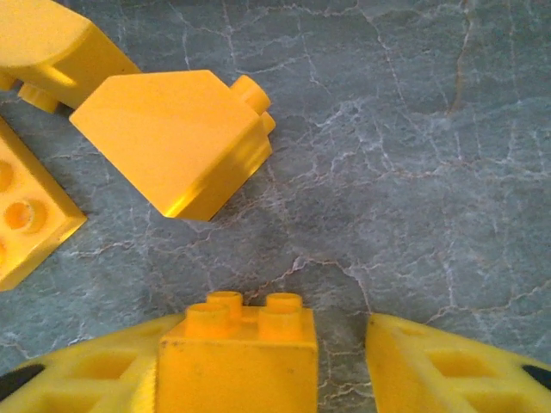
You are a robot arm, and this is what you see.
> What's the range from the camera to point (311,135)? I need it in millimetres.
100 mm
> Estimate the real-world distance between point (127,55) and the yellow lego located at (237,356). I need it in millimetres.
96 mm
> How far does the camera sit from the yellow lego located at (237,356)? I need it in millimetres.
65 mm
